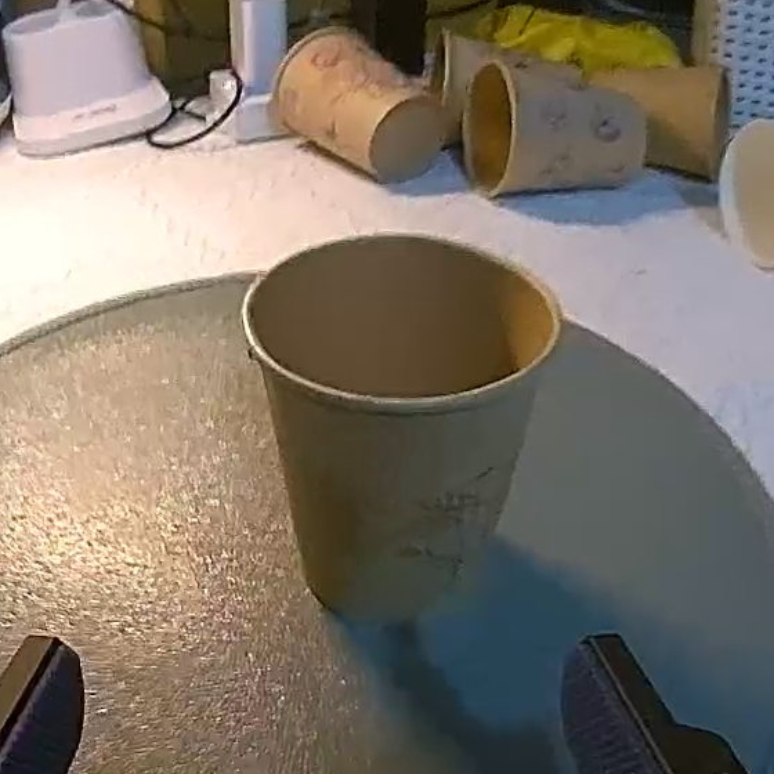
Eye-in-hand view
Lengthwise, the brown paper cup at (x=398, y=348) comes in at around 8.6 centimeters.
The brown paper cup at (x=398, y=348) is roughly 5.7 centimeters across.
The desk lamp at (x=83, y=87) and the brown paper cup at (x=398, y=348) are 39.1 centimeters apart.
